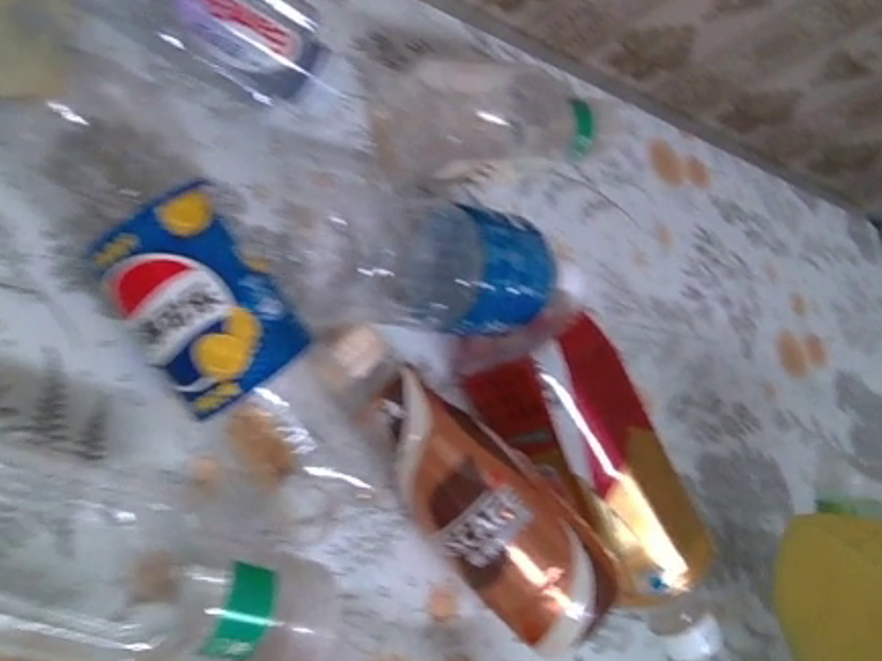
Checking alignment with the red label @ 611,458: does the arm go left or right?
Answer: Right
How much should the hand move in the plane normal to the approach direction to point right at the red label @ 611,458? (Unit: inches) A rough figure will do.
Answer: Right 4 in; down 7 in
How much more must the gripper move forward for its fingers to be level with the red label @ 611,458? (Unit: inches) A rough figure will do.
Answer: 9 in
